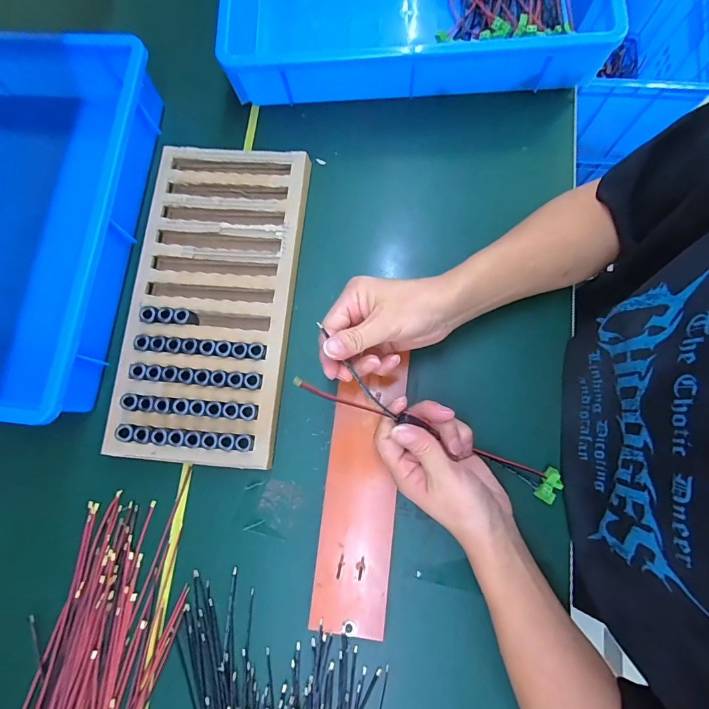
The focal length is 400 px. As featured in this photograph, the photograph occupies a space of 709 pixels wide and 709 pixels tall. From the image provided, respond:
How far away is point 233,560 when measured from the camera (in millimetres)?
406

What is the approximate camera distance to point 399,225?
476 millimetres

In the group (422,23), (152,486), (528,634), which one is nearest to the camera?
(528,634)

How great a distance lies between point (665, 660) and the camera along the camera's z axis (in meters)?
0.27

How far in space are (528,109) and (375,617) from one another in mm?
597

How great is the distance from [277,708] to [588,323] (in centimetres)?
47.8

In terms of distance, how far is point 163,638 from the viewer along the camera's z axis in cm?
39.2

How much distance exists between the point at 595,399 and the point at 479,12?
491 millimetres

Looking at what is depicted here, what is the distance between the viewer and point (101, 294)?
485 millimetres

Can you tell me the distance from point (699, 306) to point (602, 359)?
0.10 metres

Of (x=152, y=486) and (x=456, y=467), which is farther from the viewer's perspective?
(x=152, y=486)

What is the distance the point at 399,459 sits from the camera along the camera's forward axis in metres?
0.36

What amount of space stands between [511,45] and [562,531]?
49.4cm

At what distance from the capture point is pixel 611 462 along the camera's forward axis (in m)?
0.34

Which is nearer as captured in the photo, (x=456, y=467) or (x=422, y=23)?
(x=456, y=467)

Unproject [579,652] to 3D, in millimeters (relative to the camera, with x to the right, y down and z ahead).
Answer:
(183, 242, 322)

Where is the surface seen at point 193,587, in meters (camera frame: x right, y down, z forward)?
(-0.163, 0.236, 0.402)

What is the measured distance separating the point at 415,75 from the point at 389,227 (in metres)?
0.17

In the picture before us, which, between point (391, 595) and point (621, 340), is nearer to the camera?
point (621, 340)

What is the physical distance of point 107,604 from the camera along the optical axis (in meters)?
0.40

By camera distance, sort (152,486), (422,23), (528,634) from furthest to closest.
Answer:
(422,23) > (152,486) > (528,634)

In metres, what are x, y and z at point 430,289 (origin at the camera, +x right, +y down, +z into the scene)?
(0.067, -0.058, 0.352)

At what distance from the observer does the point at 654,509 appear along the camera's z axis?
0.879 feet
